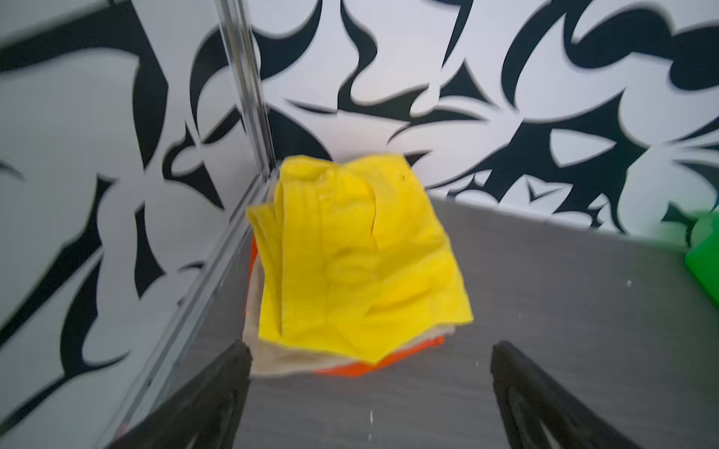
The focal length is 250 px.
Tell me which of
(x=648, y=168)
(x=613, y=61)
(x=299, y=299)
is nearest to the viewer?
(x=299, y=299)

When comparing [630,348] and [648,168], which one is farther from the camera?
[648,168]

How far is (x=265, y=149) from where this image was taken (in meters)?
0.534

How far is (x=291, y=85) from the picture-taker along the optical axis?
1.480 feet

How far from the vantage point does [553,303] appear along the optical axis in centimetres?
42.8

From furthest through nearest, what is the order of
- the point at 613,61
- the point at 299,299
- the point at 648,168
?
the point at 648,168 → the point at 613,61 → the point at 299,299

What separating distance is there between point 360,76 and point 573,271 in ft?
1.689

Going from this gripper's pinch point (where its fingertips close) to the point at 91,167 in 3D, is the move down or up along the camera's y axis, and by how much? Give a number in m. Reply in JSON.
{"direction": "up", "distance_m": 0.094}

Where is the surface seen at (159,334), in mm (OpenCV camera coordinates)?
(-302, 161, 363)

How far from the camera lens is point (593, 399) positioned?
0.348 m

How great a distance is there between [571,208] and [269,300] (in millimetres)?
636

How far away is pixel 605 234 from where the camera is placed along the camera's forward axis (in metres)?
0.547

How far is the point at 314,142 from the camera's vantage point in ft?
1.732

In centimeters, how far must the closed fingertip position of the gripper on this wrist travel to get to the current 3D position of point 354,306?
21.6

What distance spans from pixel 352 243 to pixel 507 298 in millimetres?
283

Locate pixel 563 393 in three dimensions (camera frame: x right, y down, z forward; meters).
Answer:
(0.053, 0.045, 0.068)

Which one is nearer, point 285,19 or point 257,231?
point 257,231

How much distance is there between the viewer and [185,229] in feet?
1.249

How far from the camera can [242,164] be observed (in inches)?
19.86

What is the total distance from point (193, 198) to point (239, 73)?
0.689ft

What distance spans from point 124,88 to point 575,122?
63.4 cm

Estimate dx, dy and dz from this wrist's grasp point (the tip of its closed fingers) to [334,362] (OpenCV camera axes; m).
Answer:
(-0.038, 0.111, 0.201)

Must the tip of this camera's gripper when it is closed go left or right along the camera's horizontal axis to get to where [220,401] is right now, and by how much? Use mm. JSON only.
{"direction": "left", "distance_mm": 46}

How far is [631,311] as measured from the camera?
1.441ft

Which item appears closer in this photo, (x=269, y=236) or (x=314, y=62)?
(x=269, y=236)

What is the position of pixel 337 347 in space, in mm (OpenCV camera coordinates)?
(-34, 141, 286)

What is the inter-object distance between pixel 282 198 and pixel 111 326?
23.7 cm
